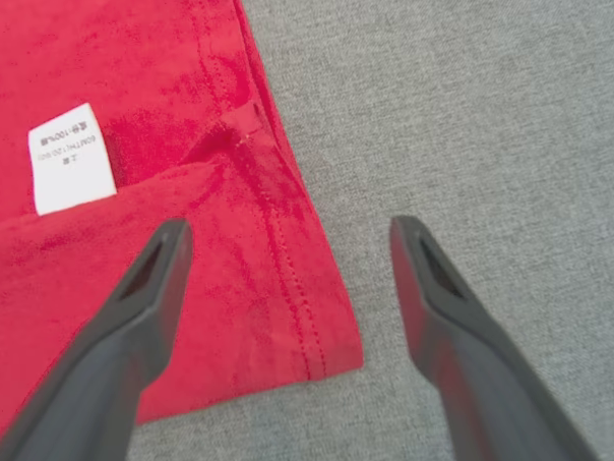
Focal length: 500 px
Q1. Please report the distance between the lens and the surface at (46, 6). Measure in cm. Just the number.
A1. 18.9

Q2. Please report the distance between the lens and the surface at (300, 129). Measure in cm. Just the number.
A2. 17.4

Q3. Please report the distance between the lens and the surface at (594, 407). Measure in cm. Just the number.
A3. 15.8

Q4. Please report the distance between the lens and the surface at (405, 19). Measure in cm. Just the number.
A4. 18.3

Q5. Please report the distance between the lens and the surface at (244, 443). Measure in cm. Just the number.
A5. 16.1

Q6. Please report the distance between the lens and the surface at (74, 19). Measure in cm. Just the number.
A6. 18.6

